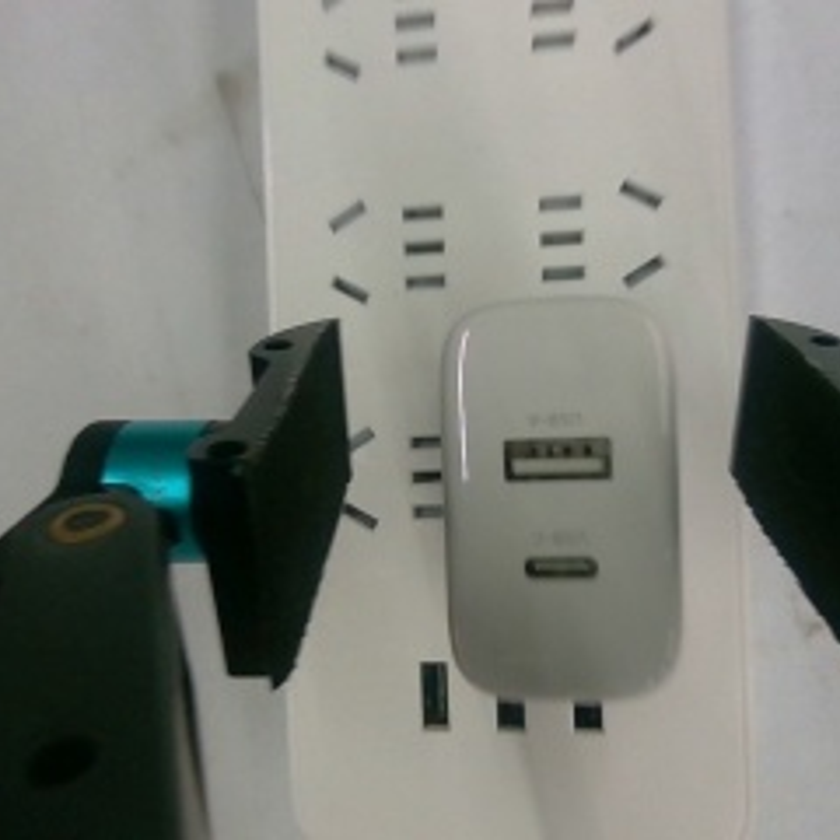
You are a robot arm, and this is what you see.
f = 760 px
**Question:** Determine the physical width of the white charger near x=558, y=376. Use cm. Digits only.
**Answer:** 3.8

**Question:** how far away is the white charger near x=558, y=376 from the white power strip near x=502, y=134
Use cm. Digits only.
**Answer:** 4.7

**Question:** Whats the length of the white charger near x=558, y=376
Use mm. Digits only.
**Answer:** 67

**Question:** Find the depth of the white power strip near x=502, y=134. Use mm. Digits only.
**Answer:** 138

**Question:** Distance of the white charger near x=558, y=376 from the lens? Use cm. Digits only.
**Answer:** 12.7

